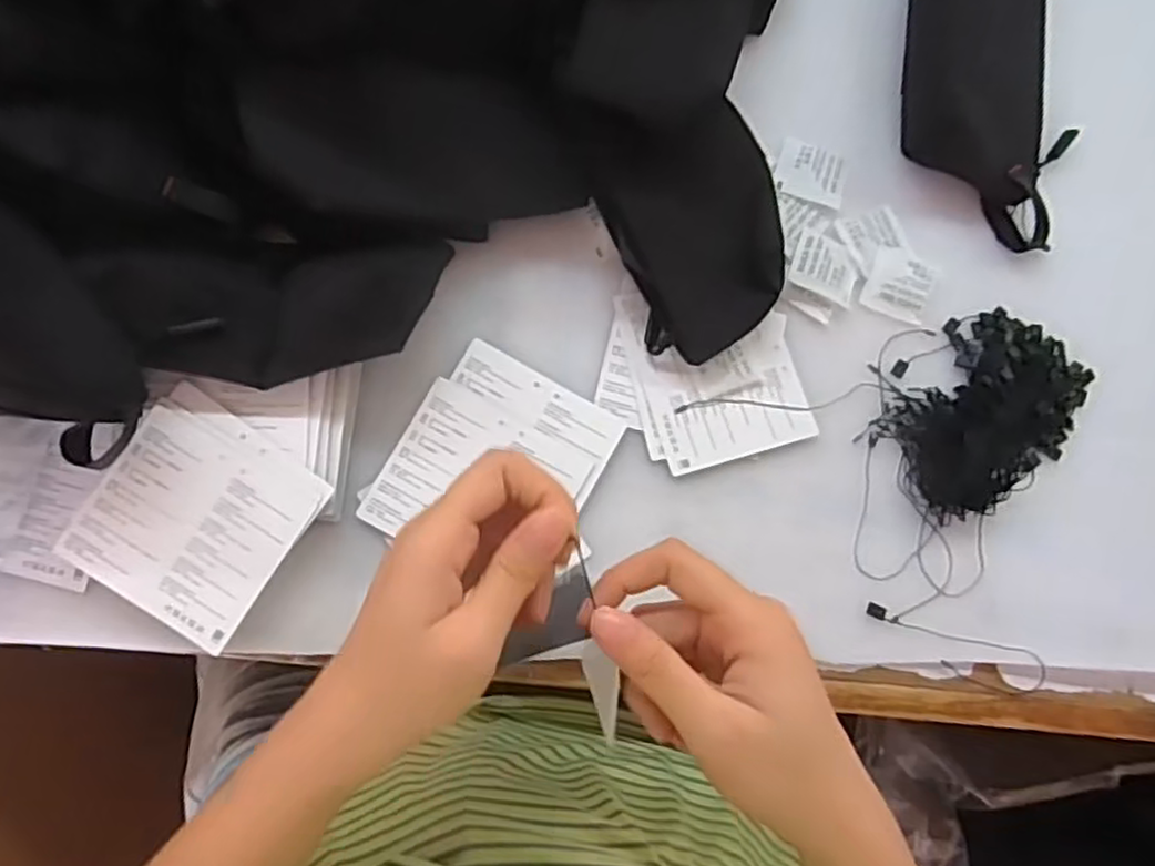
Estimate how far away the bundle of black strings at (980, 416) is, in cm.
46.6
